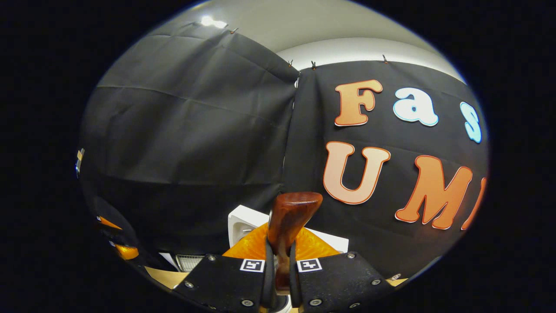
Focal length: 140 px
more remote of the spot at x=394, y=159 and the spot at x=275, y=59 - the spot at x=275, y=59
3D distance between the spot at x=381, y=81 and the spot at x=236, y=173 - 39 in
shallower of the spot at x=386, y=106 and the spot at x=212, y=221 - the spot at x=386, y=106
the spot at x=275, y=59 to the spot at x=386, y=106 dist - 32 in
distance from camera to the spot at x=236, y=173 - 28 in
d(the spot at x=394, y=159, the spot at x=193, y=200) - 37 in
